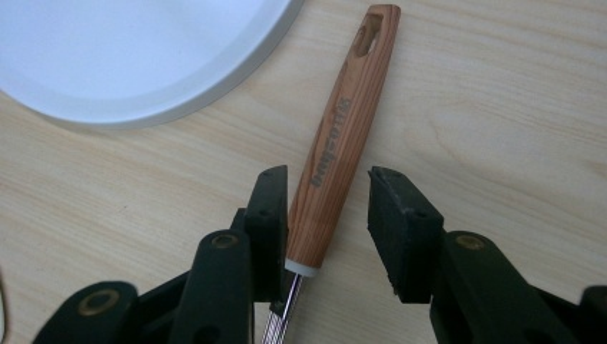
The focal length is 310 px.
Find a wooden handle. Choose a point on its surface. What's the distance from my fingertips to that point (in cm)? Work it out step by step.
Where the fingertips would meet: at (327, 195), depth ≈ 11.2 cm
Wooden handle: at (327, 175), depth ≈ 12.7 cm
Forward = object depth - fingertip depth = 12.7 - 11.2 = 1.5 cm
Right of the fingertips ≈ 0.1 cm
Down from the fingertips ≈ -0.7 cm
Straight-line distance = sqrt(forward^2 + right^2 + down^2) = sqrt(1.5^2 + 0.1^2 + (-0.7)^2) = 1.7 cm
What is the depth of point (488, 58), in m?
0.140
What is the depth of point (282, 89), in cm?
15.2
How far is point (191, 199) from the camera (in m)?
0.156
